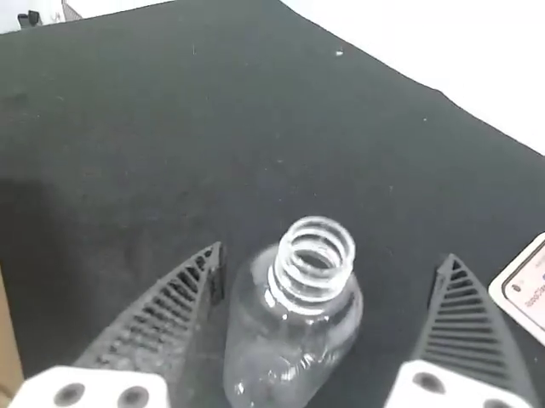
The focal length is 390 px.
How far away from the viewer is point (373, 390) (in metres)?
0.22

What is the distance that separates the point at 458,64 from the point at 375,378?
1.157 ft

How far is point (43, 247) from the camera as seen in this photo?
0.26 m

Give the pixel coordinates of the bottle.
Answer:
(294,314)

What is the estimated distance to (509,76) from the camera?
40.0cm

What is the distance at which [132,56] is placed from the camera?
0.41m

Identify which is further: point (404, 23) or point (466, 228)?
point (404, 23)

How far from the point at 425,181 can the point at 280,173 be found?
121mm

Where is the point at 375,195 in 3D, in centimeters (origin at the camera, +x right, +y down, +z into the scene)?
(8.6, -0.2, 31.0)

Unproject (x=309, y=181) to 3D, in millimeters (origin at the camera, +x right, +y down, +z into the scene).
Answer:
(34, -14, 315)

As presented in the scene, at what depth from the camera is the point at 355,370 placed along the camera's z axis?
228 millimetres

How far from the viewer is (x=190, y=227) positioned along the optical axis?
0.28 meters

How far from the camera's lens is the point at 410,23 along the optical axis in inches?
17.42

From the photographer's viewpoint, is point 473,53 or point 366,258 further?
point 473,53

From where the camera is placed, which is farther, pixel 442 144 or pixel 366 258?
pixel 442 144

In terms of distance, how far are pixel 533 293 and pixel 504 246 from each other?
3.8cm

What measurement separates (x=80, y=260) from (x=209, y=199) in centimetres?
9.8

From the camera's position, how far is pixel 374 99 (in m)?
0.39
